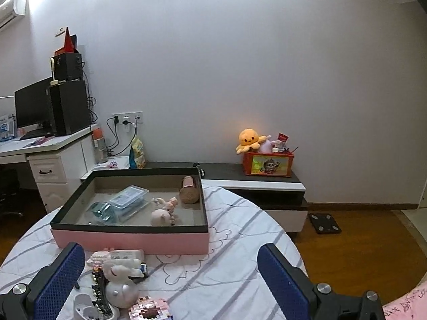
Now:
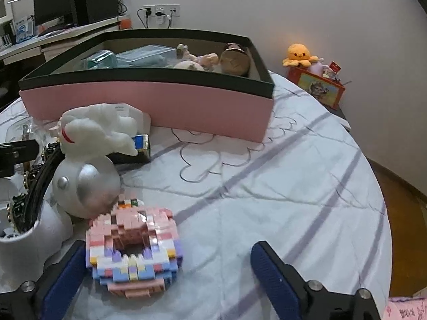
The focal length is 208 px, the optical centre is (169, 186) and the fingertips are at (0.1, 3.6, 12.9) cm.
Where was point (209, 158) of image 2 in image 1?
[178, 270]
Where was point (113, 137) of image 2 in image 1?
[134, 271]
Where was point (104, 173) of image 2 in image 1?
[131, 287]
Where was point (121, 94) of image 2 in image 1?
[124, 239]
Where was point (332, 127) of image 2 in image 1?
[258, 225]
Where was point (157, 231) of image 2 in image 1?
[160, 307]
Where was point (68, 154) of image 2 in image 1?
[112, 280]
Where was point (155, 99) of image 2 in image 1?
[144, 241]
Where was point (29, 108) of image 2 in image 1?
[58, 241]
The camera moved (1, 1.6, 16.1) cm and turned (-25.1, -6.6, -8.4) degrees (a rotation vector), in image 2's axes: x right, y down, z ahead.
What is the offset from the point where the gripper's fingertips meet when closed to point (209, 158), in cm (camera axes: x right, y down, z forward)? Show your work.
Match in image 1: (178, 270)
Lens distortion: too large to triangulate
Depth: about 16.4 cm
Right of the camera = (x - centre x) * depth / focal length = (209 - 169) * 16.4 / 208 = 3.2 cm
Down from the camera = (y - centre y) * depth / focal length = (158 - 186) * 16.4 / 208 = -2.2 cm
From the fingertips = (right, down, depth) - fingertips = (3.2, -2.2, 16.4) - (0.1, 3.6, 12.9) = (3.1, -5.8, 3.5) cm
If I closed now, would that point be between the fingertips? no
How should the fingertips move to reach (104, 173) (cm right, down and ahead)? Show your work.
Match in image 1: (131, 287)
Lens distortion: too large to triangulate
Depth: about 11.5 cm
Right of the camera = (x - centre x) * depth / focal length = (104 - 169) * 11.5 / 208 = -3.6 cm
Down from the camera = (y - centre y) * depth / focal length = (173 - 186) * 11.5 / 208 = -0.7 cm
From the fingertips = (right, down, depth) - fingertips = (-3.6, -0.7, 11.5) - (0.1, 3.6, 12.9) = (-3.7, -4.3, -1.4) cm
If I closed now, would that point be between the fingertips? no
